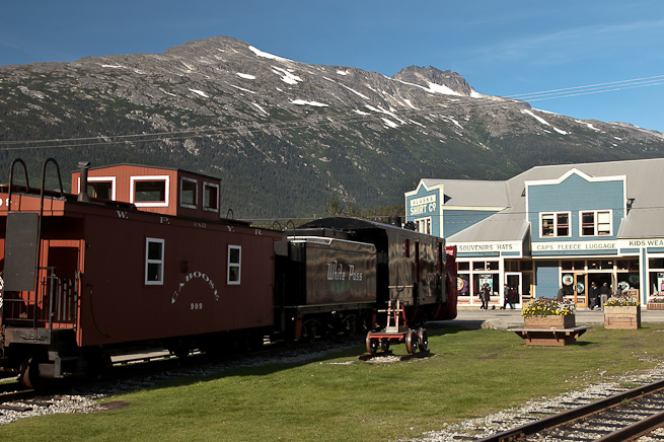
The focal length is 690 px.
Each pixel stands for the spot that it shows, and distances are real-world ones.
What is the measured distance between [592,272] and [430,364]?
31.6m

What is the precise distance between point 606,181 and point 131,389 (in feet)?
125

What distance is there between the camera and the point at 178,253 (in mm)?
14195

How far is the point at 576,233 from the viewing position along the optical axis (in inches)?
1735

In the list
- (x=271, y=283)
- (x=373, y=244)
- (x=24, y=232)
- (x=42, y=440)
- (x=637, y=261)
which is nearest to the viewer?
(x=42, y=440)

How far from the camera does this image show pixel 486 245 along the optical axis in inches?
1797

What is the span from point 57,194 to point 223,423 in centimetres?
538

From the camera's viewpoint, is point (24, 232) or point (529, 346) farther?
point (529, 346)

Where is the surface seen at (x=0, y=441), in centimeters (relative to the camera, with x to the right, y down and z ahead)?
(-399, 266, 830)

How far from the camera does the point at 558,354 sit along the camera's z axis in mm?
17455

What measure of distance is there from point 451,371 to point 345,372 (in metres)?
2.22

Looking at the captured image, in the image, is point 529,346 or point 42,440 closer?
point 42,440

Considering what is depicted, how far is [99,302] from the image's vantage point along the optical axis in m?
12.1

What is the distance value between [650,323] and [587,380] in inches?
685

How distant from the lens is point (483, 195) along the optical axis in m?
52.9

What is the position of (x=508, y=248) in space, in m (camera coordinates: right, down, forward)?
(11.58, 1.84, 44.84)

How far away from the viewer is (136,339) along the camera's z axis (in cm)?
1295

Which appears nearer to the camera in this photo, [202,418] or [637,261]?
[202,418]

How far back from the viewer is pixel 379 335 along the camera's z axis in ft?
54.1

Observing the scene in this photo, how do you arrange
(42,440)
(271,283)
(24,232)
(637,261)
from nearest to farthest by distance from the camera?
(42,440)
(24,232)
(271,283)
(637,261)

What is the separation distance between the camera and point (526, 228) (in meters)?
45.1

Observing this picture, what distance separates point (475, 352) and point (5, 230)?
11.6 m

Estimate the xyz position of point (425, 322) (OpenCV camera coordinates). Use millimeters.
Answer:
(3931, 4297, 28779)
